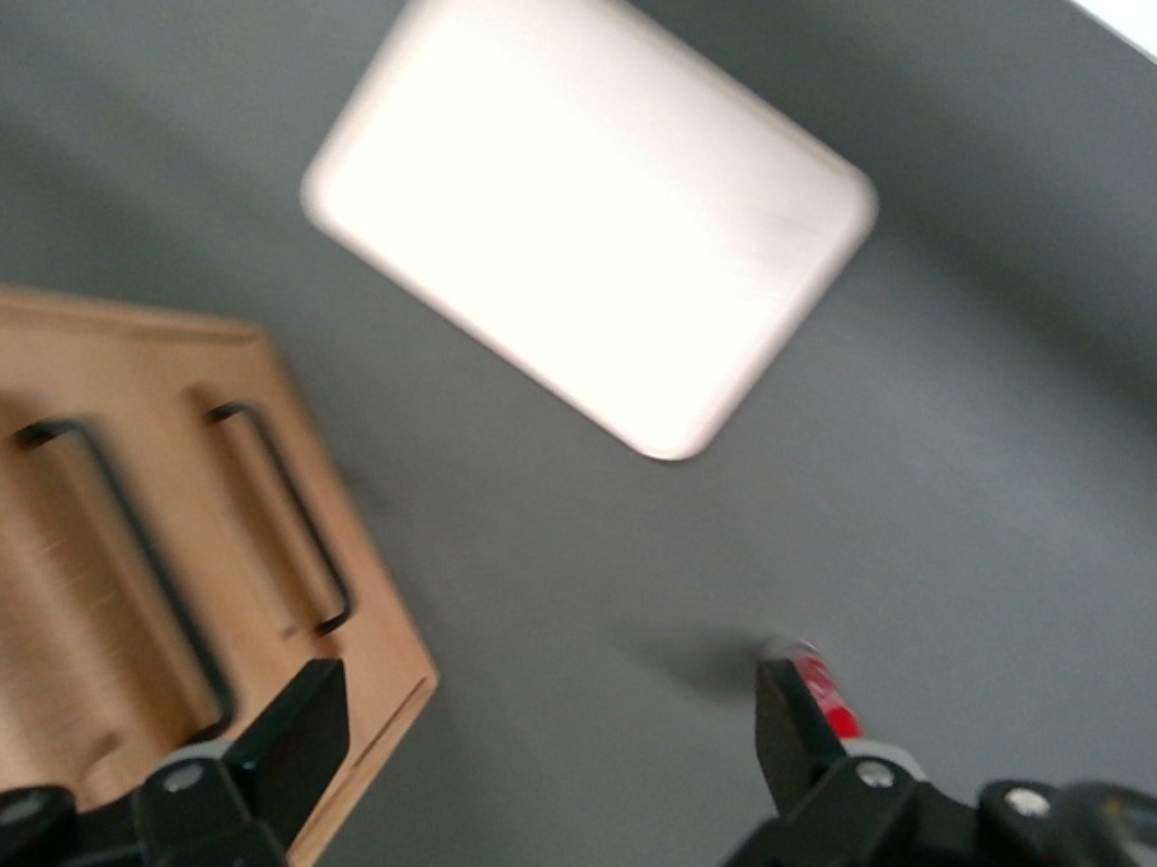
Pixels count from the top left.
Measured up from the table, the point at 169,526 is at 213 mm.
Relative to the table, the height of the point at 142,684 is 278 mm.
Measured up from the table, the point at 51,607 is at 296 mm.
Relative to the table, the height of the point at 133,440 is 207 mm.
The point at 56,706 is 315 mm above the table.
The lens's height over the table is 573 mm.
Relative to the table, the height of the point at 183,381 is 139 mm.
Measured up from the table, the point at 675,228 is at 0 mm.
